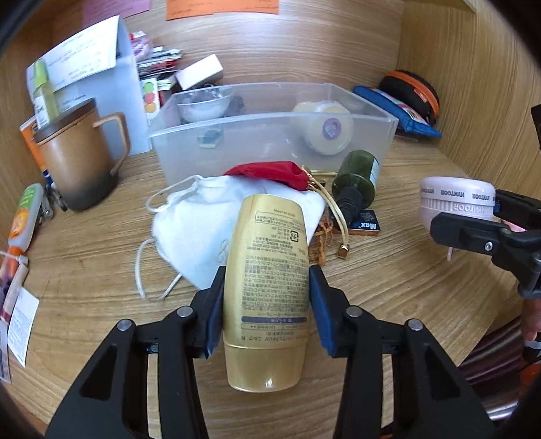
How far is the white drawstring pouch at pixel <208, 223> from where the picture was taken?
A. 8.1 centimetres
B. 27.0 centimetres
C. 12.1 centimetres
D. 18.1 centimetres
C
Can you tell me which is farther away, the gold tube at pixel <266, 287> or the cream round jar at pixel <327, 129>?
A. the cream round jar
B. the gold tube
A
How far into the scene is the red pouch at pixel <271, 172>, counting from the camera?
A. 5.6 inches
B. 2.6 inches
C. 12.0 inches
A
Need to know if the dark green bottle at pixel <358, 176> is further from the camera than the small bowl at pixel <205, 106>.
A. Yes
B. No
B
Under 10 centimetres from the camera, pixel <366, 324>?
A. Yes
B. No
A
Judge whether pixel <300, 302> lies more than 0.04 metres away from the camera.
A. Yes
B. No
A
